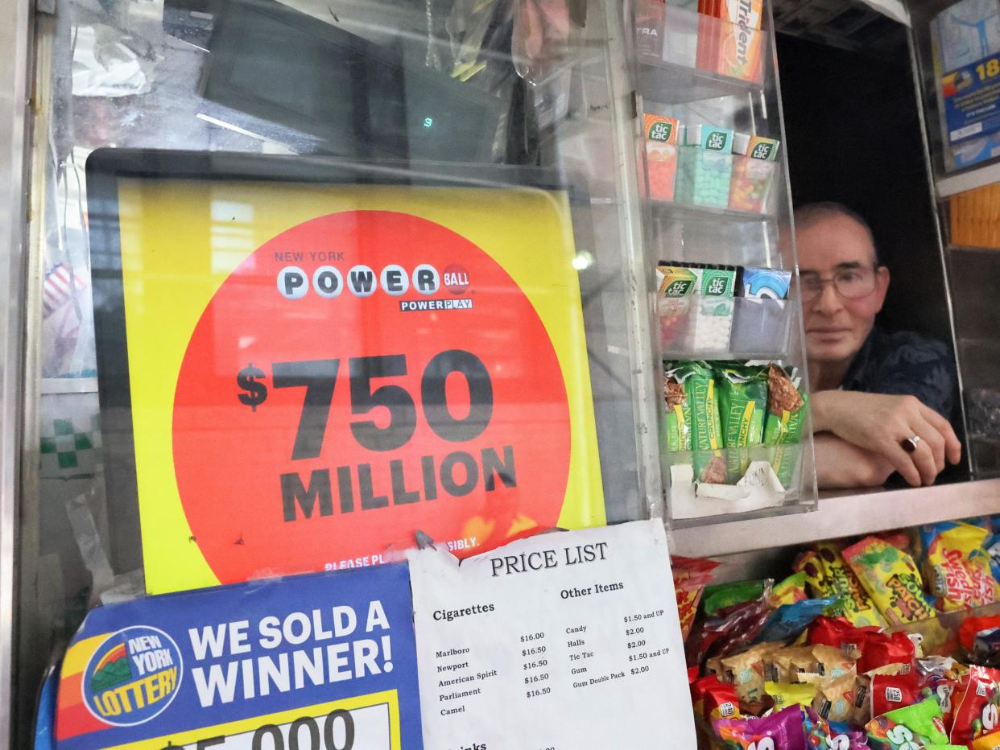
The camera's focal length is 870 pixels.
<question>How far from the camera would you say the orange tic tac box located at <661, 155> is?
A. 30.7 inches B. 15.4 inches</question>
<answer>A. 30.7 inches</answer>
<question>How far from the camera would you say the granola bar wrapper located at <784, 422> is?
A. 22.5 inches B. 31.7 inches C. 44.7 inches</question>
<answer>B. 31.7 inches</answer>
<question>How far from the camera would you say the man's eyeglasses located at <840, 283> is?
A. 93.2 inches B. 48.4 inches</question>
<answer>B. 48.4 inches</answer>
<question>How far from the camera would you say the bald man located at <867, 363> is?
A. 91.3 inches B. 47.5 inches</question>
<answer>B. 47.5 inches</answer>
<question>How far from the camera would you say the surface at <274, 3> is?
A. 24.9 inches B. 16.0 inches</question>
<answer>A. 24.9 inches</answer>
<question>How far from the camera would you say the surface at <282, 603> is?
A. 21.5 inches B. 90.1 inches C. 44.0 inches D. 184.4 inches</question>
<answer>A. 21.5 inches</answer>
